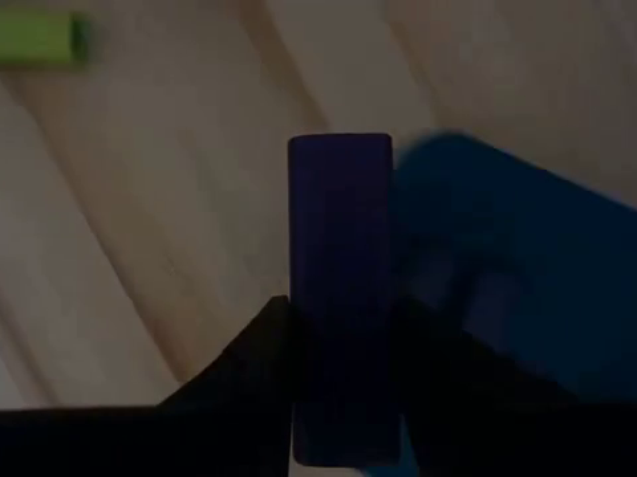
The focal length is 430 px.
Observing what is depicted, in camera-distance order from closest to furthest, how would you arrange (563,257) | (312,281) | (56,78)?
(312,281)
(563,257)
(56,78)

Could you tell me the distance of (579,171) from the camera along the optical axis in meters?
0.202

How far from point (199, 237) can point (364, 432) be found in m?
0.154

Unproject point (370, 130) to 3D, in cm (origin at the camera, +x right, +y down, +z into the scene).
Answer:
(2.5, -5.2, 20.9)

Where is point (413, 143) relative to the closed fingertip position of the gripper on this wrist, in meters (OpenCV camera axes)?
(0.039, -0.066, 0.098)

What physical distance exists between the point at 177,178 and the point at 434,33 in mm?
144

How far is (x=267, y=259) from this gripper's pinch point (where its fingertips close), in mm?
117

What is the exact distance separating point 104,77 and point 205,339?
14.8 cm

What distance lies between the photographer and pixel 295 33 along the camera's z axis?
0.208 metres

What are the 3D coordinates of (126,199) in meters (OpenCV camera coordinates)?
(-0.102, -0.021, 0.225)

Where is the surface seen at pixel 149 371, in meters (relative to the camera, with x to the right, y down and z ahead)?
(-0.094, 0.074, 0.234)

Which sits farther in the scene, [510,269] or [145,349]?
[145,349]

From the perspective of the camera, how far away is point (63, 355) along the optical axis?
239 mm

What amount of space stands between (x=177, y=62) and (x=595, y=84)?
0.198 meters

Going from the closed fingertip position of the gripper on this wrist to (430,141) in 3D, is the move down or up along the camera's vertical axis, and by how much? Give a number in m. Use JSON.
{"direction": "up", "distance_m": 0.067}

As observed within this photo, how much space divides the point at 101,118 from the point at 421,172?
0.166m

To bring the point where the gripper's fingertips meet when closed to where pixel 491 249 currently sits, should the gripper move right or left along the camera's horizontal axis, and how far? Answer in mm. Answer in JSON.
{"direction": "right", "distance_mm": 74}

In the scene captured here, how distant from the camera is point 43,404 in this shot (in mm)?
243

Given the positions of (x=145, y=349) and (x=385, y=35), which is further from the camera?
(x=145, y=349)

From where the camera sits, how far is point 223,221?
0.725 feet

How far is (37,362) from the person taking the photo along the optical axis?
9.47 inches

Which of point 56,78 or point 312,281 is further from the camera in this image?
point 56,78

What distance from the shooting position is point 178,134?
0.717 ft

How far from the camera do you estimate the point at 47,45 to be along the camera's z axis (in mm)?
206

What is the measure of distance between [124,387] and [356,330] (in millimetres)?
195

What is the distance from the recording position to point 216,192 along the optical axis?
0.721ft

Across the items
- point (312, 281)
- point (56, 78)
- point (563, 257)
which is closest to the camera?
point (312, 281)
